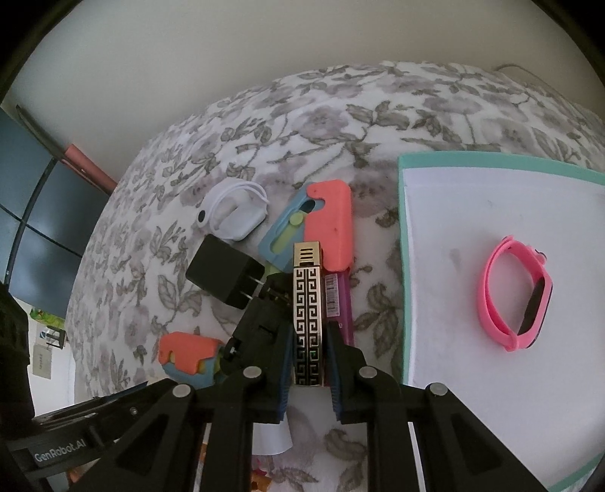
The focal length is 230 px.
What is the distance between the camera and the gold lighter at 308,314 in cm? Roughly 11.8 centimeters
Could you tell me how far apart the gold lighter at 308,314 and the tray at 454,167 really are in cm? Roughly 13.8 centimeters
Let me check the distance from the surface at 307,234 to the purple box at 342,303. Answer in cm. Roughly 5.1 centimeters
The purple box at 342,303 is less than 6.2 centimeters from camera, true? No
Looking at this photo, what's the depth of the surface at 413,263 in cm? Roughly 13.3 centimeters
What's the distance to the surface at 203,360 from the camera position in cm? Roughly 14.6 centimeters
What's the camera depth reading for the tray at 454,167 in cm? Roughly 12.7 centimeters
